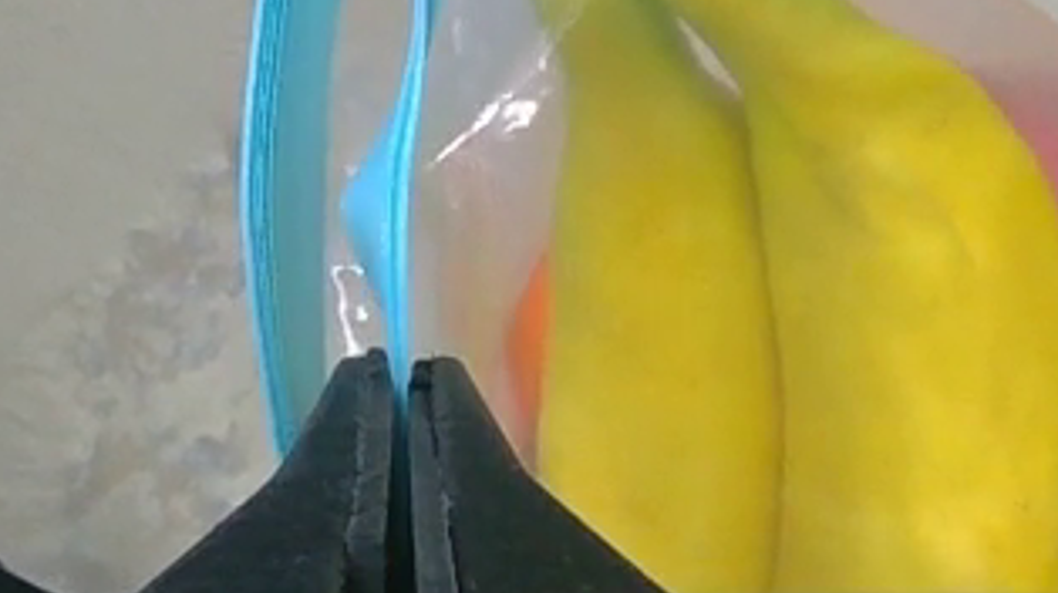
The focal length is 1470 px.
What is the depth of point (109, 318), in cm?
50.1
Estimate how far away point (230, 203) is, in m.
0.480
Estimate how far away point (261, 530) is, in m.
0.096
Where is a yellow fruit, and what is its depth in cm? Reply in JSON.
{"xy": [658, 432], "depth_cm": 16.8}
